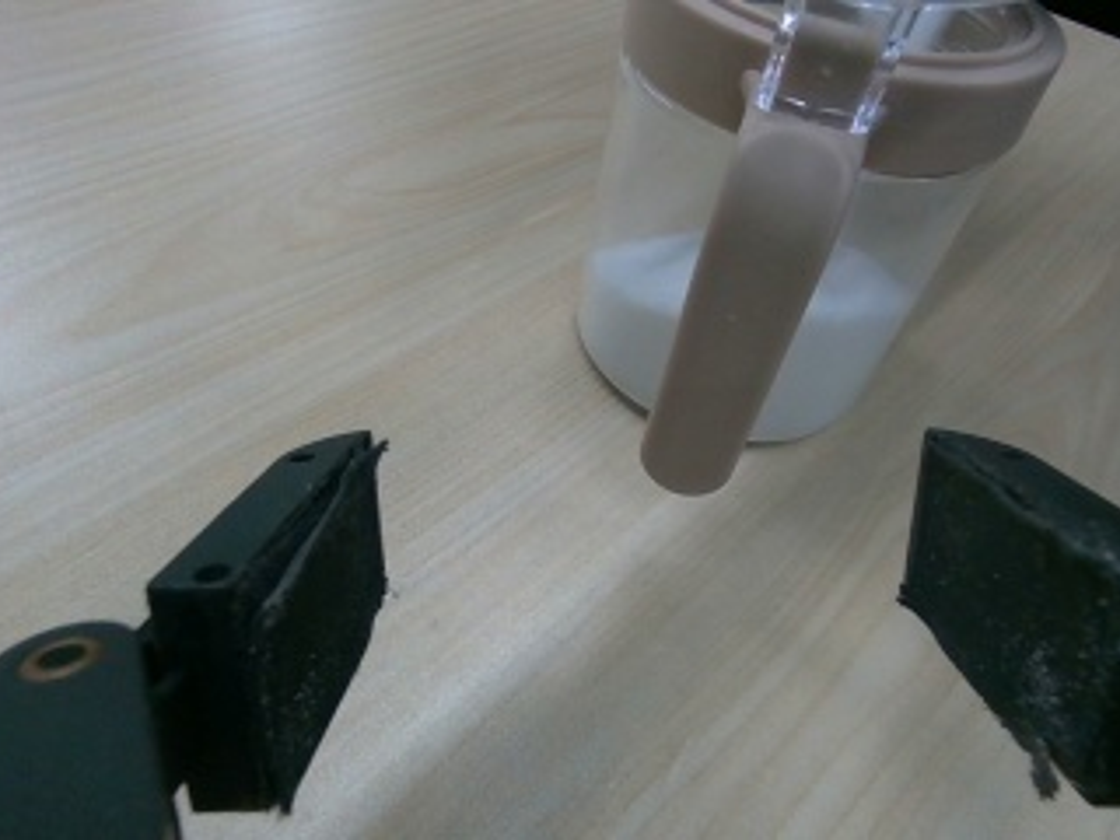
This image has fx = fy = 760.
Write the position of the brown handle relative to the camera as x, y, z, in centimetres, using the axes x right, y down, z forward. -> 2.9, -3.5, 10.5
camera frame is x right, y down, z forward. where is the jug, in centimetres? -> 3.3, -4.3, 10.6
